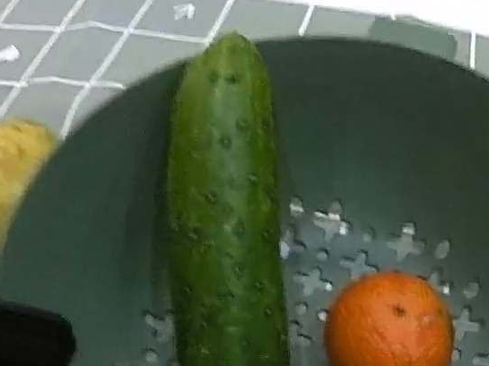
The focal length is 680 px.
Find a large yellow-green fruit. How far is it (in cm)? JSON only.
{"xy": [1, 157], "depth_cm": 23.2}
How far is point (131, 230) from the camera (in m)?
0.244
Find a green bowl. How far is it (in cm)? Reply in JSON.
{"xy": [415, 165], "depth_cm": 25.9}
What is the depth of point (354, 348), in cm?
22.3
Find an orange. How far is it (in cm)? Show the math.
Pixel: (390, 327)
Edges: (327, 354), (451, 323)
Size in pixels = sqrt((451 - 327)^2 + (354 - 323)^2) = 128 px
Real size: about 4.4 cm
Distance = focal length * real size / size in pixels = 680 * 4.4 / 128 = 23.4 cm
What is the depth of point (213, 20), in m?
0.362
